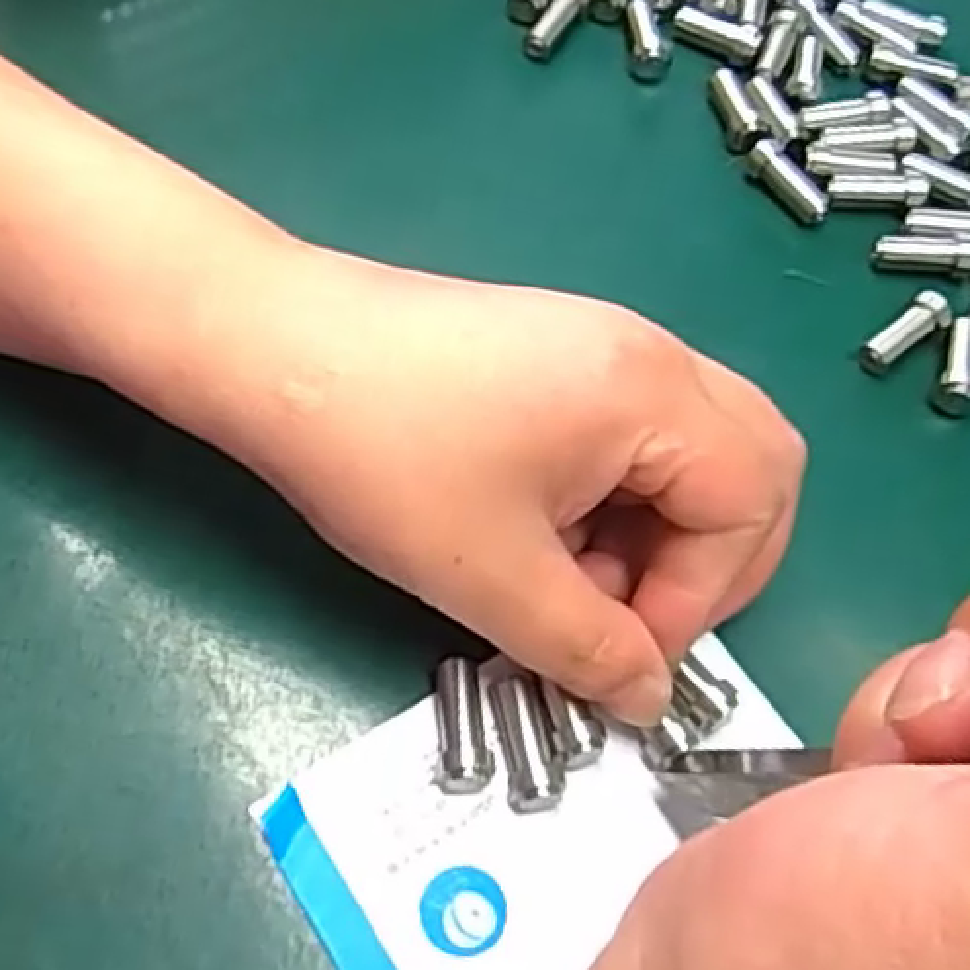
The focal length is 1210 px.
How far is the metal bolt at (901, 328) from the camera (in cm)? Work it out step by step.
Opposite edges: (861, 363), (947, 299)
Real span ≈ 2.8 cm
Span in the image = √((947 − 861)² + (363 − 299)²) = 107 px
Distance from the camera = focal length × real span ÷ span in the image = 1210 × 2.8 ÷ 107 = 31.7 cm
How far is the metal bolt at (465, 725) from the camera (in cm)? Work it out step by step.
Opposite edges: (463, 656), (466, 793)
Real span ≈ 2.8 cm
Span in the image = √((466 − 463)² + (793 − 656)²) = 137 px
Distance from the camera = focal length × real span ÷ span in the image = 1210 × 2.8 ÷ 137 = 24.7 cm
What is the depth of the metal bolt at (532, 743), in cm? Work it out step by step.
Opposite edges: (516, 673), (539, 811)
Real span ≈ 2.9 cm
Span in the image = √((539 − 516)² + (811 − 673)²) = 140 px
Distance from the camera = focal length × real span ÷ span in the image = 1210 × 2.9 ÷ 140 = 25.1 cm
